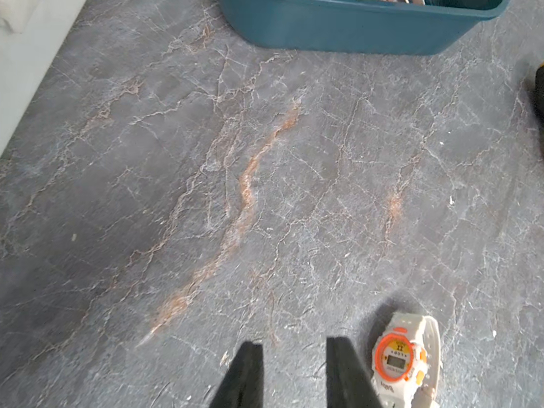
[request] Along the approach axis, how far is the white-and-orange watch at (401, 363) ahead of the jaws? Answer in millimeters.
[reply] 61 millimeters
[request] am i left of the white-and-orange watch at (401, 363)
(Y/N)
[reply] Y
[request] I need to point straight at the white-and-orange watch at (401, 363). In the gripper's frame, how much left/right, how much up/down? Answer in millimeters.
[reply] 64 millimeters to the right, 89 millimeters down
